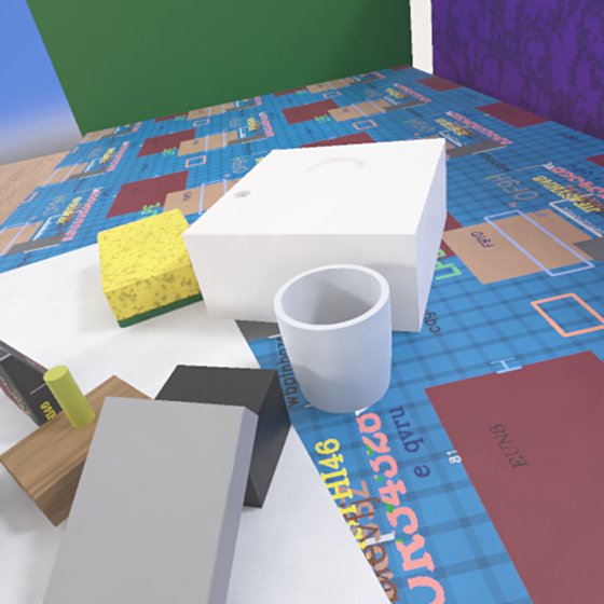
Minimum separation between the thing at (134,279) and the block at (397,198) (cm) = 0.9
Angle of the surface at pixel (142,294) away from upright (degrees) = 0
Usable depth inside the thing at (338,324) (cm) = 4.9
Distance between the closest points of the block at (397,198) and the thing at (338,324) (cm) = 1.8
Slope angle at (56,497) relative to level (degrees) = 90
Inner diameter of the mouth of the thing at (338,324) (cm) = 5.0
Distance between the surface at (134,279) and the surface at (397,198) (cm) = 18.4
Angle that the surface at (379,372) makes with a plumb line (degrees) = 5
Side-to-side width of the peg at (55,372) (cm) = 1.1
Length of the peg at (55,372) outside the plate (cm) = 3.2
